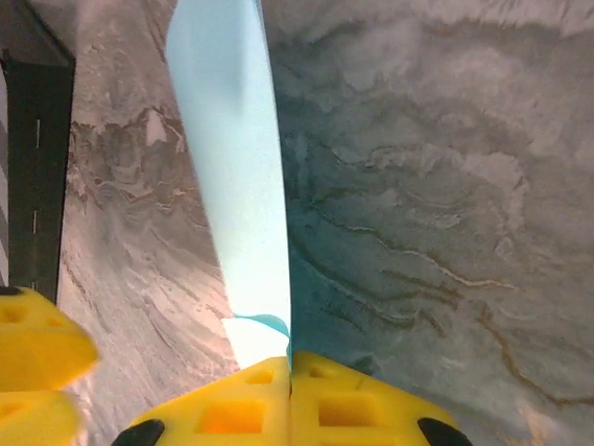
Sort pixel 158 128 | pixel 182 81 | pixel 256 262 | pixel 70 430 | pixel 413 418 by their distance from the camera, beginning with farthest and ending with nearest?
pixel 158 128, pixel 182 81, pixel 256 262, pixel 70 430, pixel 413 418

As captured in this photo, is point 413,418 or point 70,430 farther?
point 70,430

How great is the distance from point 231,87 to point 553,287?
0.388 ft

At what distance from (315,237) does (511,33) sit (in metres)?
0.07

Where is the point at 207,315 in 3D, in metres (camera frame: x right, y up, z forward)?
(-0.042, -0.043, 0.188)

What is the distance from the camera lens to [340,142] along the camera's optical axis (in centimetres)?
12.1

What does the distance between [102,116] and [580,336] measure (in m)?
0.26

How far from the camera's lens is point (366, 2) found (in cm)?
10.8

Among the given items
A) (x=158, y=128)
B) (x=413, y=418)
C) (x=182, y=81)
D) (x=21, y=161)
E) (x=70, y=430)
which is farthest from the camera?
(x=21, y=161)

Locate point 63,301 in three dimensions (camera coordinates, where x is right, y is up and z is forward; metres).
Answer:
(-0.220, -0.074, 0.375)

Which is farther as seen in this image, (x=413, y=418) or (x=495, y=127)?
(x=495, y=127)

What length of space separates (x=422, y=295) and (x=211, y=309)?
0.351ft

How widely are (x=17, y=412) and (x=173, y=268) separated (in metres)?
0.11

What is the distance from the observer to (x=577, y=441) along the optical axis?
8.5 centimetres

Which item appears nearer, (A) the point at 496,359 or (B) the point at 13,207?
(A) the point at 496,359

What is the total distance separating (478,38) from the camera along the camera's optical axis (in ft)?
0.29

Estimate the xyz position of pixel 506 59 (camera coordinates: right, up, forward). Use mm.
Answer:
(44, 35, 86)

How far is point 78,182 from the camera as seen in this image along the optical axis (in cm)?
30.1

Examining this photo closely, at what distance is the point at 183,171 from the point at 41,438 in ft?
0.38

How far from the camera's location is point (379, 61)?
10.8 cm

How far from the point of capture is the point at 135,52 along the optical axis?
21.0 centimetres

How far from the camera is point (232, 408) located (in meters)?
0.07

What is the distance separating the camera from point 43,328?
0.438 ft
